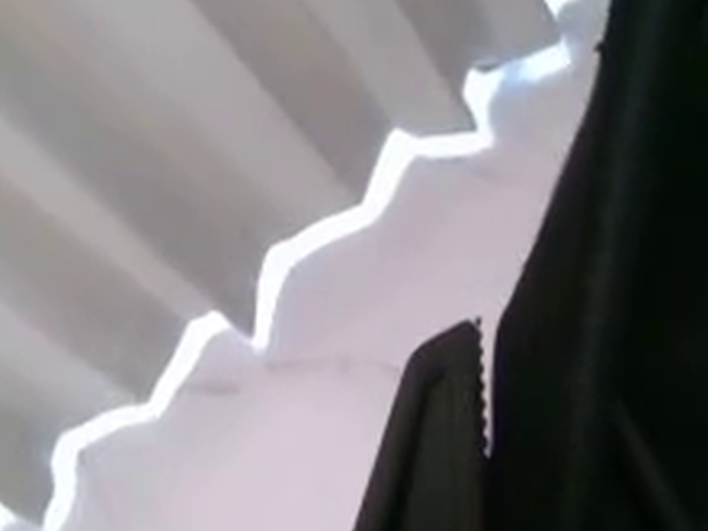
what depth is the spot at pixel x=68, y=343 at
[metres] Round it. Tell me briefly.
1.4 metres.

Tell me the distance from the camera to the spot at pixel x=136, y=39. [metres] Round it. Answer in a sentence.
It's about 1.2 metres away.

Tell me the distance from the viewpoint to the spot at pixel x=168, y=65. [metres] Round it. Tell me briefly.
Close to 1.2 metres.

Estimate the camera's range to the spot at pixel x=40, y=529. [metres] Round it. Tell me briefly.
1.4 metres, roughly.

